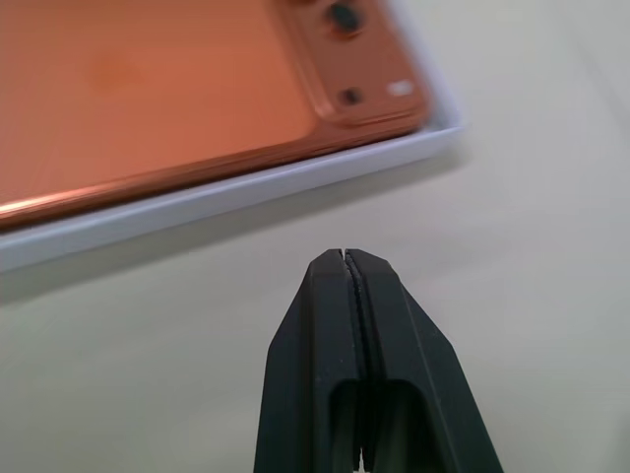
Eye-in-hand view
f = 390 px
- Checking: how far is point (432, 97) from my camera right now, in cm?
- 15.9 cm.
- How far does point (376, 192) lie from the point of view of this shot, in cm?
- 14.8 cm.
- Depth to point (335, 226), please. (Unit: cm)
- 13.9 cm.
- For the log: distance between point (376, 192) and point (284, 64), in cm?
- 5.8 cm.
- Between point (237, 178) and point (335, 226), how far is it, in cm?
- 3.8 cm.
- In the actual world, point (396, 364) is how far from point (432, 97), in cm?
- 13.1 cm.
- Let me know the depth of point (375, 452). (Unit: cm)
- 6.5 cm.
